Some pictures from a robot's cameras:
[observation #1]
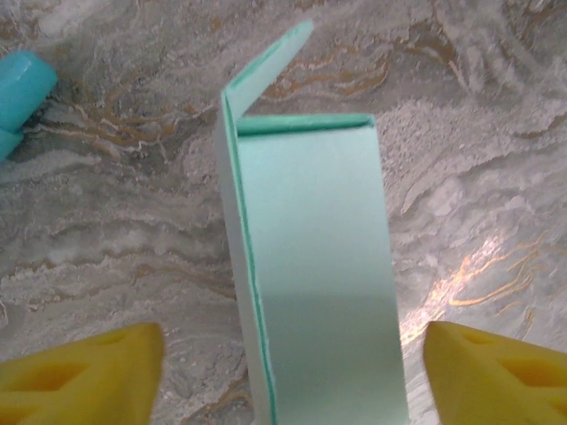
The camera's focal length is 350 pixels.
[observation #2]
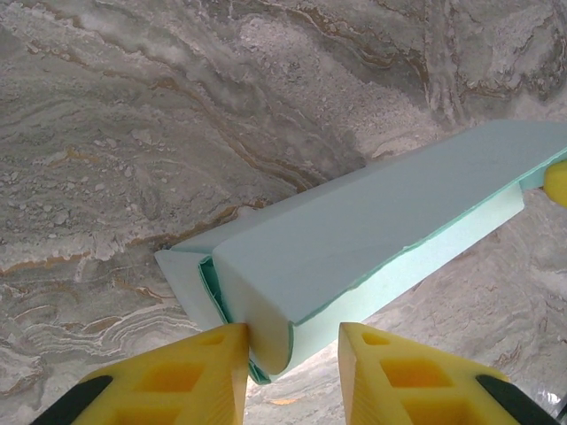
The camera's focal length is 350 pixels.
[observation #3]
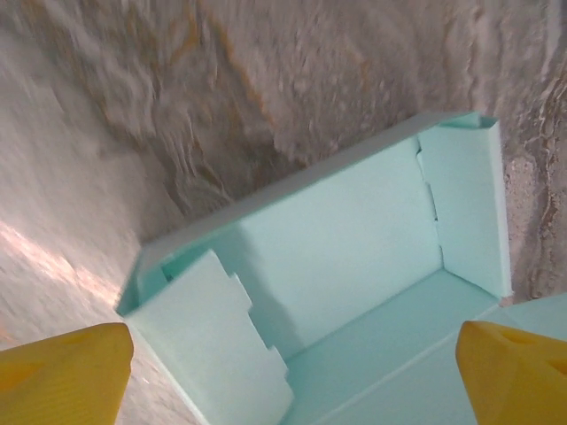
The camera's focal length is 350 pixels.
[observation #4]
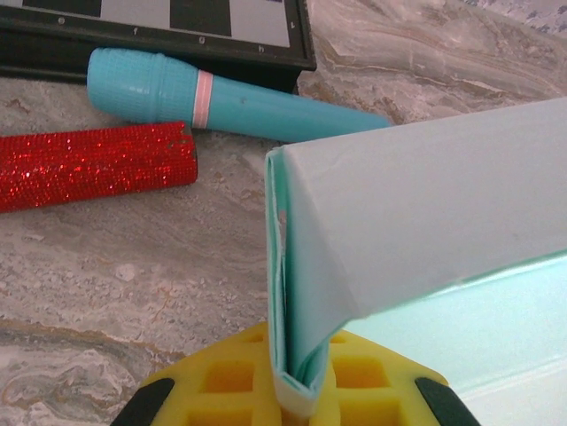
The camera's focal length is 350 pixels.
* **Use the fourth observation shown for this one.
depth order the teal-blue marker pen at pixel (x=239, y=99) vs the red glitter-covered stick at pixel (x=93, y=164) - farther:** The teal-blue marker pen
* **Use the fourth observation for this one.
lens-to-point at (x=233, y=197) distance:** 24 cm
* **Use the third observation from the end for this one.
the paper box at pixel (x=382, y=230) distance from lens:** 9 cm
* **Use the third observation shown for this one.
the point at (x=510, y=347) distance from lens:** 7 cm
